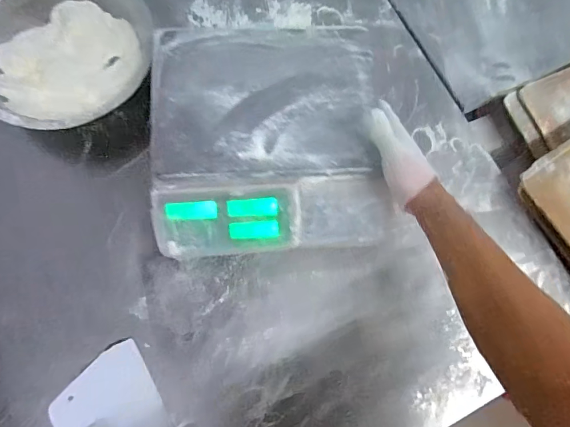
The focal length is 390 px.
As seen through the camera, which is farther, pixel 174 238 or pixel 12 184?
pixel 12 184

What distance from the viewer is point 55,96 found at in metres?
0.621

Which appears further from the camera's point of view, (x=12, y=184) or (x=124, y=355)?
(x=12, y=184)

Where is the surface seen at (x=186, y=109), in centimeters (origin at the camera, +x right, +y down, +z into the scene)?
(-13.3, -14.0, 52.3)

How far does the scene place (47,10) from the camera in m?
0.650

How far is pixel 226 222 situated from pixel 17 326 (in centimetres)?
33.9

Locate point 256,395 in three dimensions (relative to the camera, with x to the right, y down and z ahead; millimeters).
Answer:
(-41, 259, 550)

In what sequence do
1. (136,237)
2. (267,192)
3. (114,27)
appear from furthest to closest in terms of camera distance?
1. (114,27)
2. (136,237)
3. (267,192)

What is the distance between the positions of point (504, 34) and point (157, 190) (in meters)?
0.681

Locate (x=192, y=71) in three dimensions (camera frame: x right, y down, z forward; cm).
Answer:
(-12.8, -19.8, 53.9)

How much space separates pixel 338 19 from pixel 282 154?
0.365 meters

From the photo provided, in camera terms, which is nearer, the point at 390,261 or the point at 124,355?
the point at 124,355

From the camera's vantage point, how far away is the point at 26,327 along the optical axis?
0.558m

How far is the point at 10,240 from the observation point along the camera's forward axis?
586 millimetres

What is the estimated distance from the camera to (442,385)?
1.824ft

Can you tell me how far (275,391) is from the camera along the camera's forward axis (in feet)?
1.815

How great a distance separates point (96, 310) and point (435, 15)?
2.516ft

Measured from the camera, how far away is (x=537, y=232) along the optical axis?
2.030 ft

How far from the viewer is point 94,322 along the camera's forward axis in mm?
560

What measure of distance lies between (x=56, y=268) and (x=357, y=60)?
0.541 m

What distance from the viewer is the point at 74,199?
607 mm

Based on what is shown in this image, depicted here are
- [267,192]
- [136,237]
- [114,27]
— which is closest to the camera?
[267,192]

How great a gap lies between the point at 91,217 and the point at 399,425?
0.553 meters
